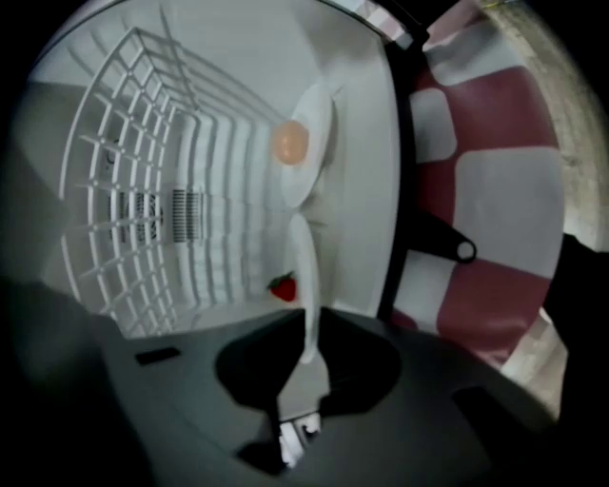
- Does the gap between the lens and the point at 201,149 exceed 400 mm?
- no
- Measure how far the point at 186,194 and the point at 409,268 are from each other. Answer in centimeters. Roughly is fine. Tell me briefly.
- From the point at 186,194 to the point at 409,268 it is 31 cm.
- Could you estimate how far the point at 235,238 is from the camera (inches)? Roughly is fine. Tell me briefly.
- The camera sees the point at 235,238 at a depth of 9 in.
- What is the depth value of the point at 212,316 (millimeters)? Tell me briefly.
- The point at 212,316 is at a depth of 203 mm.
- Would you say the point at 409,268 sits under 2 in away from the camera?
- no
